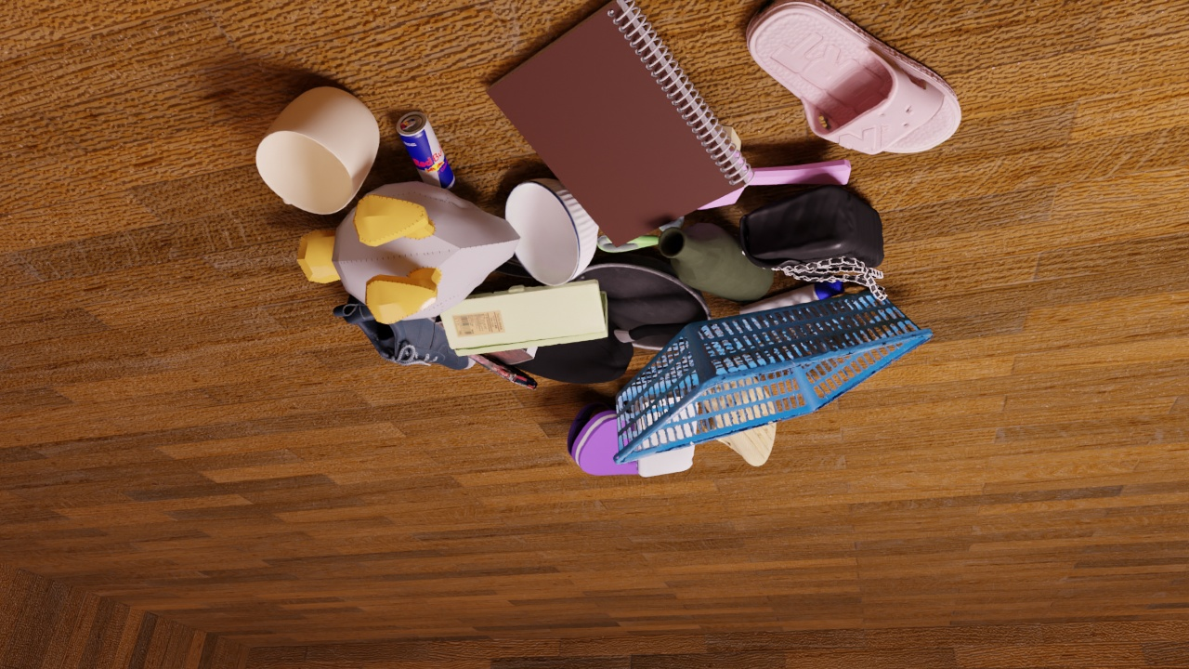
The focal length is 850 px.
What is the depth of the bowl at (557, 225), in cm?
93.5
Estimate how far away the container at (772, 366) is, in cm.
107.5
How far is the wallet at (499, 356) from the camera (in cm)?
111.6
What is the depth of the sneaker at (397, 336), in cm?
113.2
